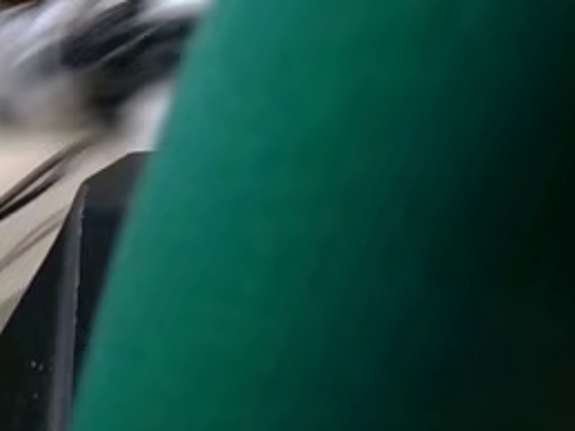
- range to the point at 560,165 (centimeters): 6
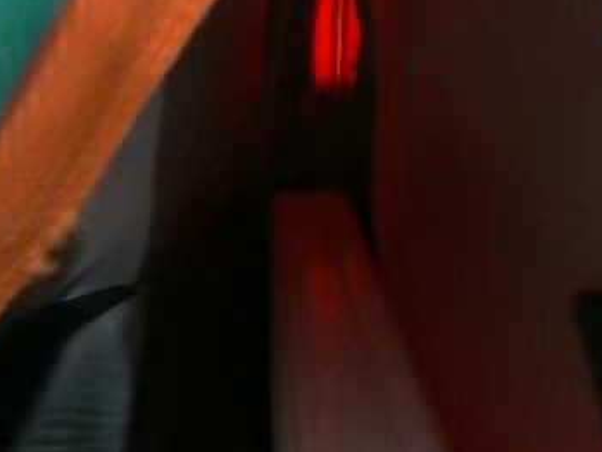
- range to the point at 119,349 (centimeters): 9
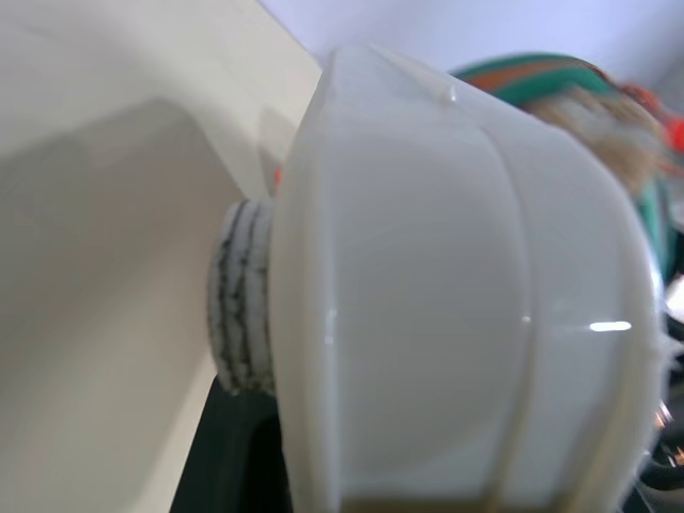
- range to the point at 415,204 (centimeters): 7
